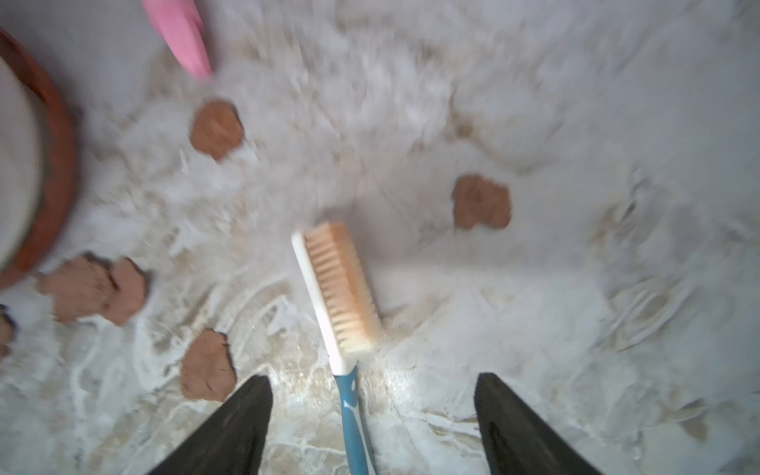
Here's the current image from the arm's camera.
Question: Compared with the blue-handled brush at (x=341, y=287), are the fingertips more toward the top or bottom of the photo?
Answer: bottom

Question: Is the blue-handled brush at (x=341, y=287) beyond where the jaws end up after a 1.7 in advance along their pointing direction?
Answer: yep

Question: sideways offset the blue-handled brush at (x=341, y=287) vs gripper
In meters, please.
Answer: left: 0.022 m

